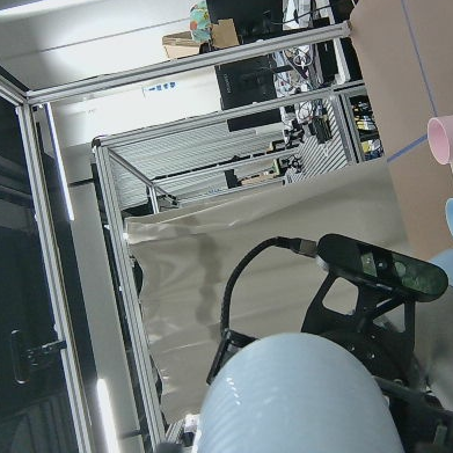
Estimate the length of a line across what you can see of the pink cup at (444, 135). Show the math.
Real size ≈ 7.0 cm
Endpoints: (439, 117), (451, 160)
Size in pixels = √((451 - 439)² + (160 - 117)²) = 45 px
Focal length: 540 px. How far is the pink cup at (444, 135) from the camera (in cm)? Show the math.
Depth = focal length × real size / size in pixels = 540 × 7.0 / 45 = 84.0 cm
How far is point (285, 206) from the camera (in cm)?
196.8
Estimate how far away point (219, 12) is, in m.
2.23
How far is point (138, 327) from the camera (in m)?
1.95
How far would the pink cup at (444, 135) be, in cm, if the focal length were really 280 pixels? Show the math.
Depth = focal length × real size / size in pixels = 280 × 7.0 / 45 = 43.6 cm
